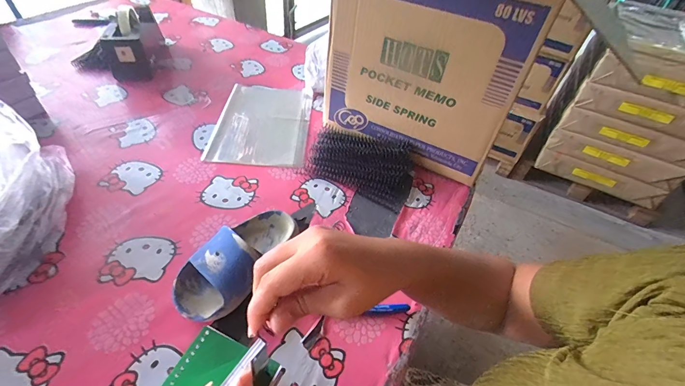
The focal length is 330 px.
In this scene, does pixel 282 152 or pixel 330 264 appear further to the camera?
pixel 282 152

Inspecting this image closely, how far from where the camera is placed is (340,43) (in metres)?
0.54

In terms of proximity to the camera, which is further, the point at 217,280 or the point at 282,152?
the point at 282,152

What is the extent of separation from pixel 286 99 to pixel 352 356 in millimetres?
537

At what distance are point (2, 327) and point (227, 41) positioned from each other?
2.567 feet

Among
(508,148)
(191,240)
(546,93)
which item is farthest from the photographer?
(508,148)

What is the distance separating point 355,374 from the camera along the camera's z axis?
0.36 meters

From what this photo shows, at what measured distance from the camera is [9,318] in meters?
0.37

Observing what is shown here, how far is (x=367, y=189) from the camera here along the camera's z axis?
0.55 m

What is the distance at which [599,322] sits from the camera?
235 mm

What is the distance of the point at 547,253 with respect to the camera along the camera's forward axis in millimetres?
1561

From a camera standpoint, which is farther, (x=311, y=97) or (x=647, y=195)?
(x=647, y=195)

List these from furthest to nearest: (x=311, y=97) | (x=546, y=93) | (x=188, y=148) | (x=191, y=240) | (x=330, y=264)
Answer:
(x=546, y=93) → (x=311, y=97) → (x=188, y=148) → (x=191, y=240) → (x=330, y=264)

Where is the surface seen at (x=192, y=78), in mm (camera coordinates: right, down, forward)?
(-346, -265, 772)

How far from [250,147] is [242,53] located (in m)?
0.39

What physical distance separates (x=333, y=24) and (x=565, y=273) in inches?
18.20

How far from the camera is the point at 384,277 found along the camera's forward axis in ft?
0.79

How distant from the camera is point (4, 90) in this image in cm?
58.8

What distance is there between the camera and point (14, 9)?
1.32 metres

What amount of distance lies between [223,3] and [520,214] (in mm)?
2024

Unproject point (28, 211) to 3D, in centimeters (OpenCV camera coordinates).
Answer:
(-37.8, 2.2, 40.2)

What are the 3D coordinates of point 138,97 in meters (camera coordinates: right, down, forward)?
(-0.426, -0.199, 0.697)

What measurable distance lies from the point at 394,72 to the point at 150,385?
50.5 cm
